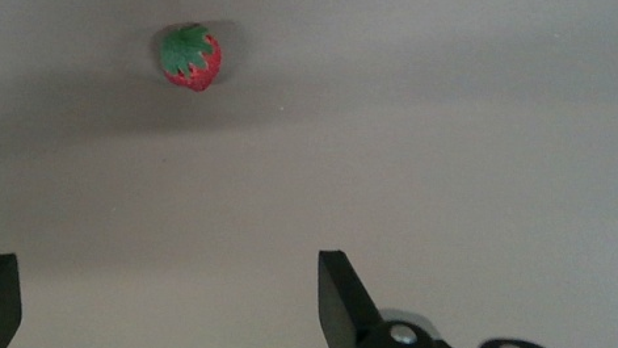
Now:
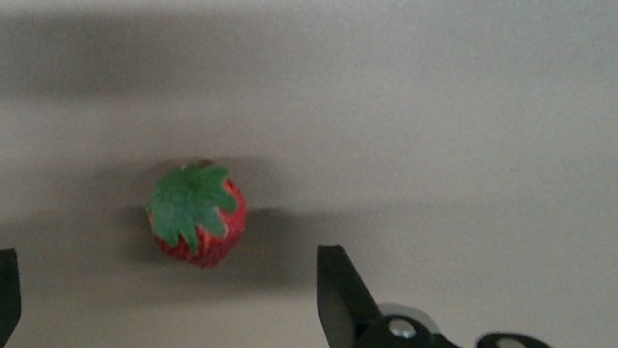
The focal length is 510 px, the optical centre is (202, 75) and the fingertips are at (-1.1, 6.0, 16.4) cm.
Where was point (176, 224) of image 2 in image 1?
[175, 62]
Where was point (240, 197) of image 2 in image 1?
[216, 45]
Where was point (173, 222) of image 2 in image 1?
[173, 61]
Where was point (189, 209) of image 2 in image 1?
[183, 53]
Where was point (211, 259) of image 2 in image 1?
[200, 85]
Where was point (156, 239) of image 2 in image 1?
[163, 71]
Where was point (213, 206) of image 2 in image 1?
[197, 51]
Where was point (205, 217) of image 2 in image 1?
[193, 57]
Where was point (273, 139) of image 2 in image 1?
[239, 9]
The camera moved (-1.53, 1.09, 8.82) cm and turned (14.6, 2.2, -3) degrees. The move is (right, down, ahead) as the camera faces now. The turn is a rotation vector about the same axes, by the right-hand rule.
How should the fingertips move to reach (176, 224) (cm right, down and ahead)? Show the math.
In image 1: (175, 62)
Lens distortion: small
Corrected for the turn = (175, 62) rotated by (-14.6, -2.2, 3) degrees = (152, 192)
Disparity in y = 192 - 224 = -32 px
Pixels from centre = 192 - 75 = 117 px
Depth = (focal length × move down - pixels from centre × move ahead) / disparity = (510 × 1.09 - 117 × 8.82) / (-32) = (555.9 - 1031.94) / (-32) = -476.04 / (-32) = 14.9 cm
Right of the camera = (x - centre x) × depth / focal length = (176 - 202) × 14.9 / 510 = -0.8 cm
Down from the camera = (y - centre y) × depth / focal length = (224 - 75) × 14.9 / 510 = 4.4 cm
From the fingertips = (right, down, depth) - fingertips = (-0.8, 4.4, 14.9) - (-1.1, 6.0, 16.4) = (0.3, -1.6, -1.5) cm
Between the fingers? no
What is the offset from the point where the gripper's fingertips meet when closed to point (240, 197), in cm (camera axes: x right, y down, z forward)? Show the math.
In image 1: (216, 45)
Lens distortion: small
Corrected for the turn = (216, 45) rotated by (-14.6, -2.2, 3) degrees = (195, 177)
Disparity in x = 195 - 240 = -45 px
Pixels from centre = 195 - 202 = -7 px
Depth = (focal length × move right - pixels from centre × move ahead) / disparity = (510 × (-1.53) - (-7) × 8.82) / (-45) = (-780.3 - (-61.74)) / (-45) = -718.56 / (-45) = 16.0 cm
Right of the camera = (x - centre x) × depth / focal length = (240 - 202) × 16.0 / 510 = 1.2 cm
Down from the camera = (y - centre y) × depth / focal length = (197 - 75) × 16.0 / 510 = 3.8 cm
From the fingertips = (right, down, depth) - fingertips = (1.2, 3.8, 16.0) - (-1.1, 6.0, 16.4) = (2.3, -2.2, -0.4) cm
Between the fingers? no
